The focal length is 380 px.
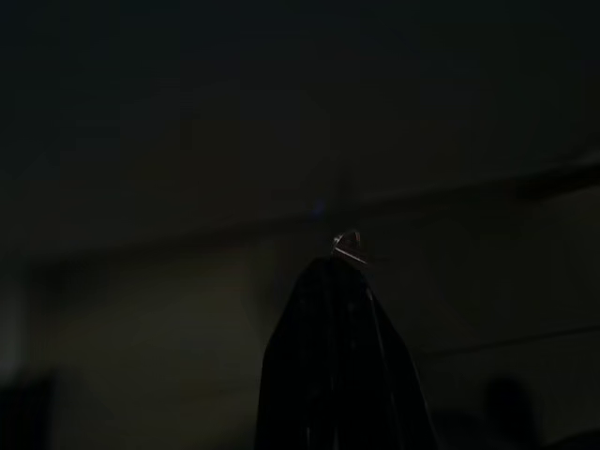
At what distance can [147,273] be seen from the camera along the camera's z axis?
846mm

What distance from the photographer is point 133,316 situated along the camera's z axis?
0.901m

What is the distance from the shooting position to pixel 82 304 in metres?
0.860

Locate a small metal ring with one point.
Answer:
(348, 244)

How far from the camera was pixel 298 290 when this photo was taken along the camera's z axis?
8.8 cm

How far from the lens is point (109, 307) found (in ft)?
2.947
